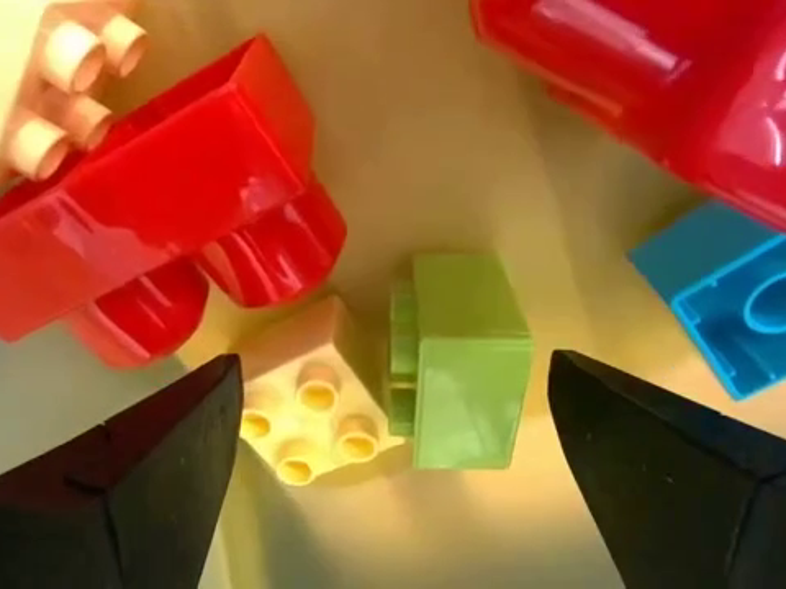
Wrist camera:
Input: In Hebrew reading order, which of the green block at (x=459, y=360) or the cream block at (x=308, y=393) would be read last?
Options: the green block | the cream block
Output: the cream block
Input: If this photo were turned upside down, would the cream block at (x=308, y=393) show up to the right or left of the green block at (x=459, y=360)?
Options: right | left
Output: right
